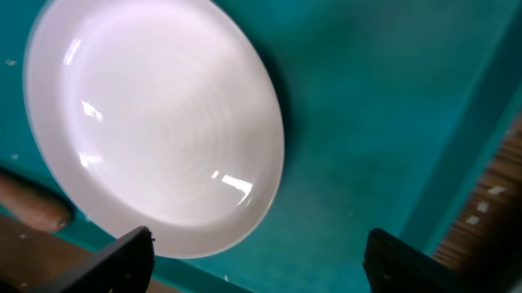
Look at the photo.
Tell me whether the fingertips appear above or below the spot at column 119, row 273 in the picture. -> In the picture, the fingertips are above the spot at column 119, row 273.
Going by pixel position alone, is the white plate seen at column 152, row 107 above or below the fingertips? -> In the image, the white plate seen at column 152, row 107 is above the fingertips.
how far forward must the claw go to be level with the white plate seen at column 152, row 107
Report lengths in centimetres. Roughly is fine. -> The white plate seen at column 152, row 107 is 11 cm ahead.
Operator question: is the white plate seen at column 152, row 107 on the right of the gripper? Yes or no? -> No
